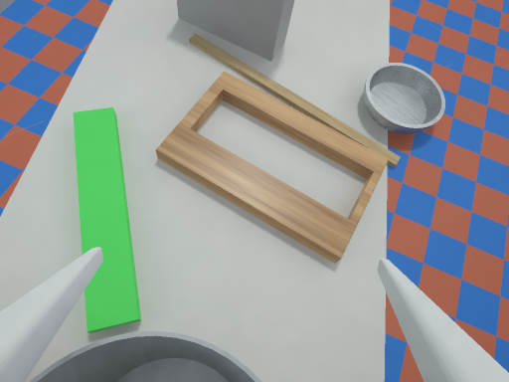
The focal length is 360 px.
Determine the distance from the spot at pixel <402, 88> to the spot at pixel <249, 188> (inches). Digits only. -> 6.1
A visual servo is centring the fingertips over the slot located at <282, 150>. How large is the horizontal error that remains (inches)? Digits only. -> 3.9
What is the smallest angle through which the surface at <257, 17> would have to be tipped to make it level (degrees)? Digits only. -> 90
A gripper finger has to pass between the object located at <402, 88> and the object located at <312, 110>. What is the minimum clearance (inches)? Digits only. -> 0.5
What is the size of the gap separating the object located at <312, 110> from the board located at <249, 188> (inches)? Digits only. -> 0.2
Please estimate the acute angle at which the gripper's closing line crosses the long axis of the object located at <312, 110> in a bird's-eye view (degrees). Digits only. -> 32
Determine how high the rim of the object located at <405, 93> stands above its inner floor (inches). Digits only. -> 0.5
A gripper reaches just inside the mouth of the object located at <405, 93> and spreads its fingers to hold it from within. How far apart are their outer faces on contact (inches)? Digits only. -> 2.1
